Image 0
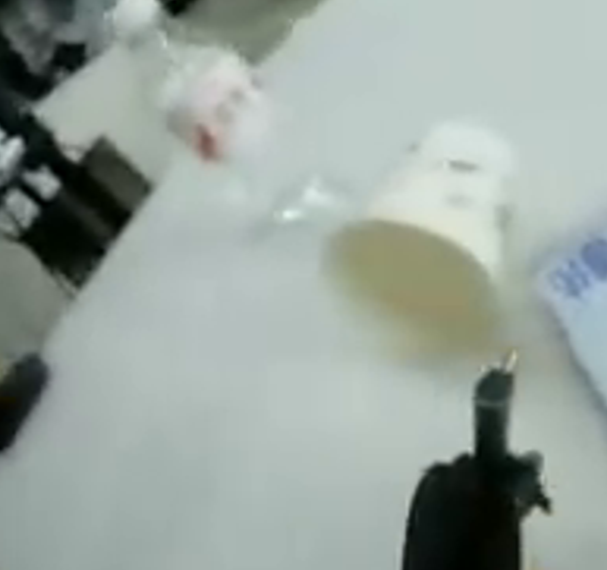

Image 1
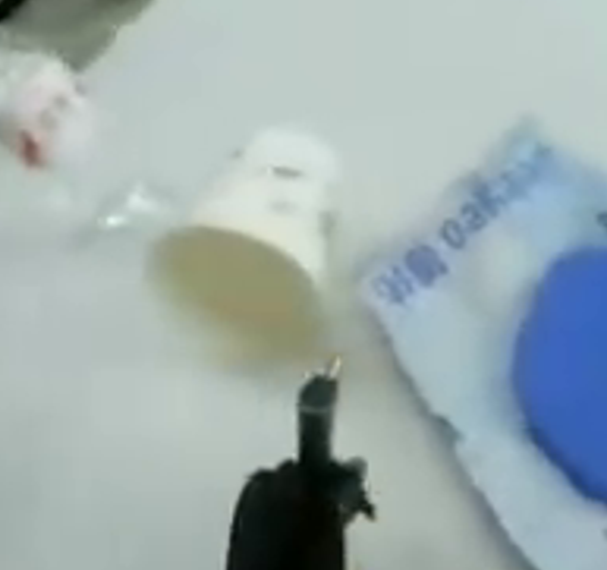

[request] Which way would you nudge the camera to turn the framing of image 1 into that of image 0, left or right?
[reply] Left
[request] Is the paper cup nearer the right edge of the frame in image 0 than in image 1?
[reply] Yes
